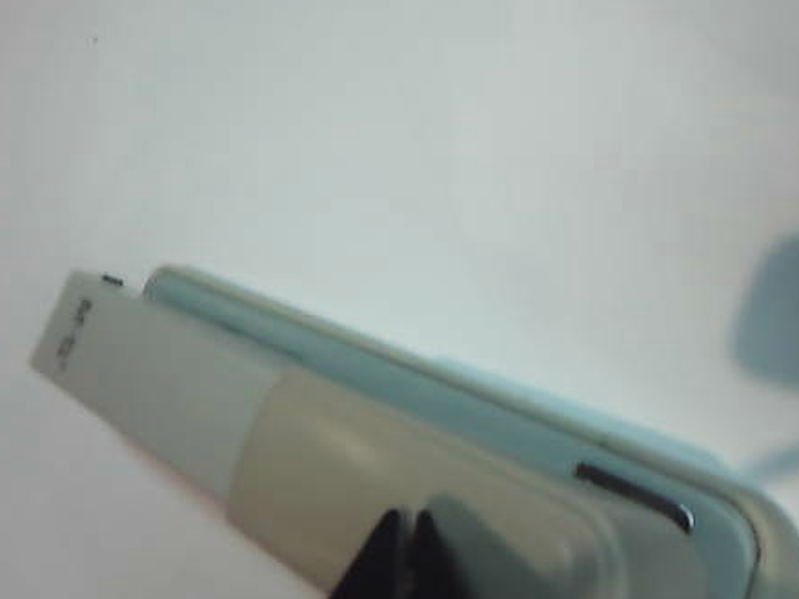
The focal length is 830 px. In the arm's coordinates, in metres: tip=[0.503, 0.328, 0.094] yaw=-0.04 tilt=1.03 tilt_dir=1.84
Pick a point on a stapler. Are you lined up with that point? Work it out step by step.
Stapler: pixel (443, 468)
Going straight down, the gripper lands at: (443, 535)
Offset right in the picture: about -0.001 m
Offset up in the picture: about 0.007 m
Picture right, in the arm's axes = (cos(yaw), sin(yaw)) = (cos(-0.04), sin(-0.04)) = (0.999, -0.040)
Picture up, in the arm's axes = (-sin(yaw), cos(yaw)) = (0.040, 0.999)
Move = offset right * picture right + offset up * picture up = -0.001 * (0.999, -0.040) + 0.007 * (0.040, 0.999) = (-0.001, 0.007) m
Goal = tip + move = (0.503, 0.328) + (-0.001, 0.007) = (0.502, 0.335) m
Distance to move = sqrt((-0.001)^2 + 0.007^2) = 0.007 m
Lined up (within 0.02 m)? 0.007 < 0.02, so yes
